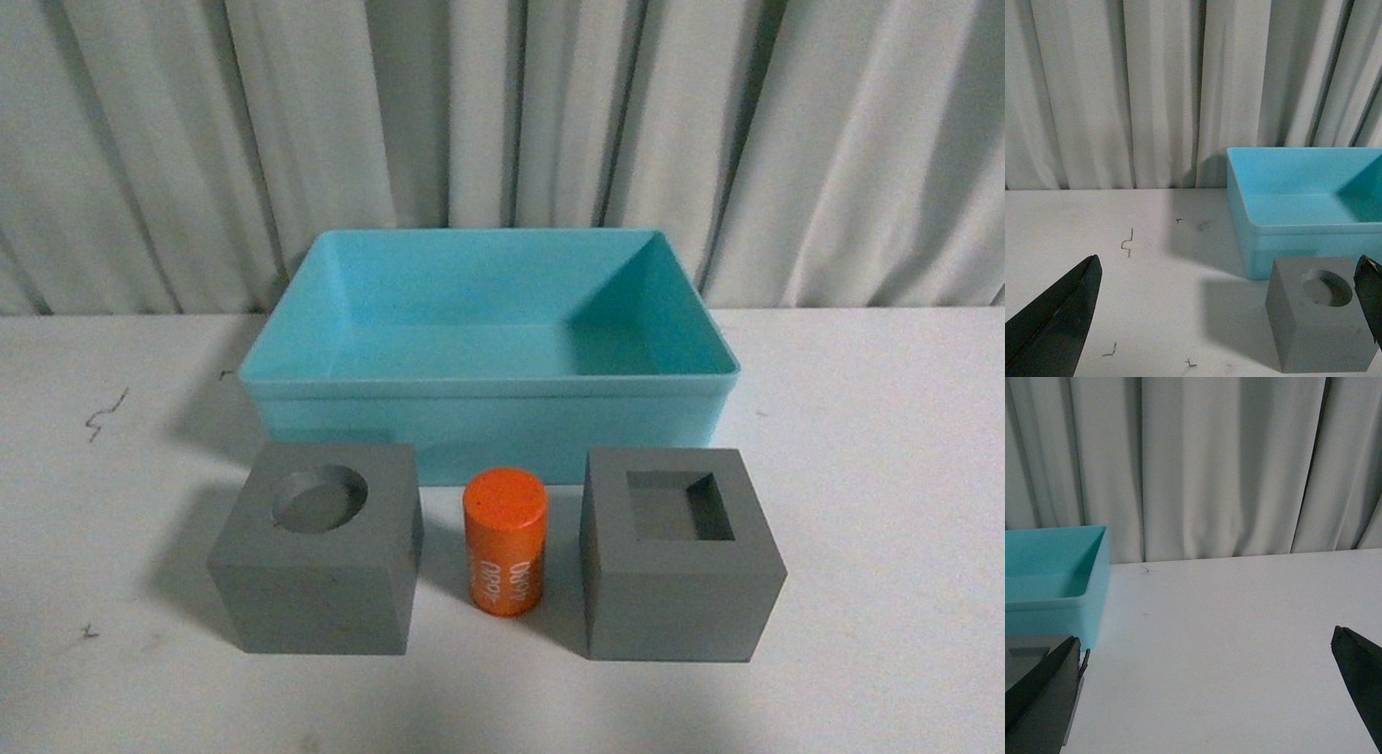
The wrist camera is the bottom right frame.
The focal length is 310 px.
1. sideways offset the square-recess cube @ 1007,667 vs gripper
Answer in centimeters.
Should be 19.0 cm left.
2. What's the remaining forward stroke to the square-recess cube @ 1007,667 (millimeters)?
171 mm.
